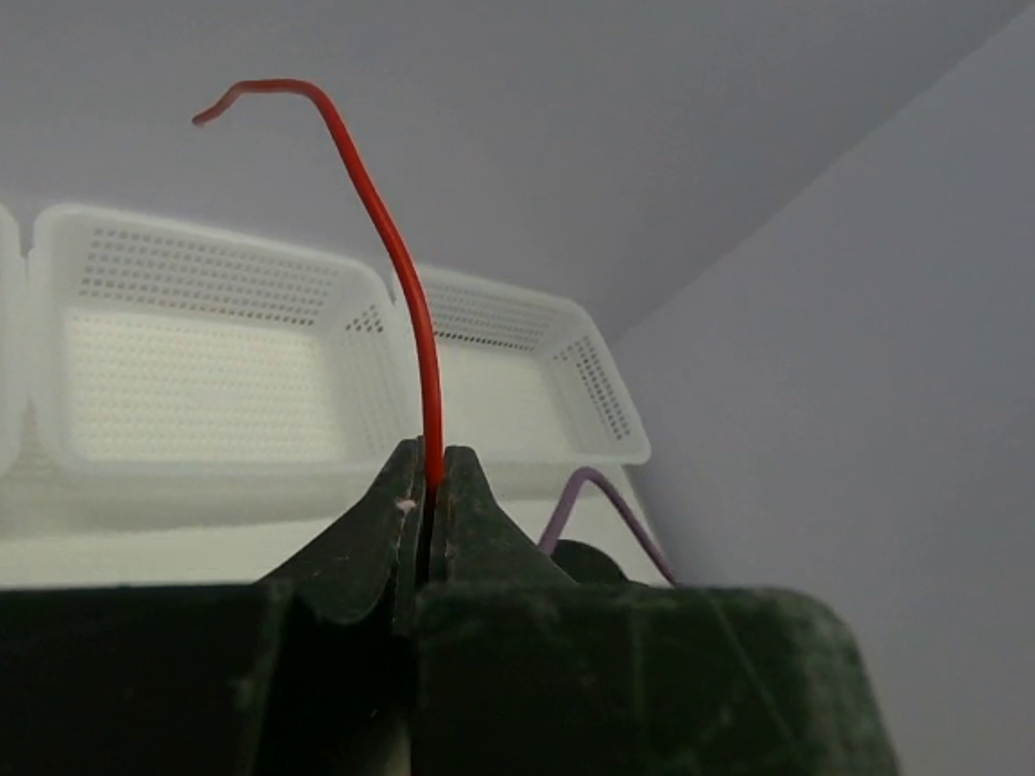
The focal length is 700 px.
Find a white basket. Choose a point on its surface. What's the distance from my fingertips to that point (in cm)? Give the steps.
Where the fingertips would meet: at (438, 453), depth ≈ 14.9 cm
White basket: at (203, 350), depth ≈ 72.1 cm
Forward = object depth - fingertip depth = 72.1 - 14.9 = 57.2 cm
Right of the fingertips ≈ -26.4 cm
Down from the fingertips ≈ -4.4 cm
Total distance = √(forward² + right² + down²) = √(57.2² + (-26.4)² + (-4.4)²) = 63.2 cm
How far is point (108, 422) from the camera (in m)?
0.620
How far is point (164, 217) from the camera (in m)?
0.654
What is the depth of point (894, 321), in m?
0.823
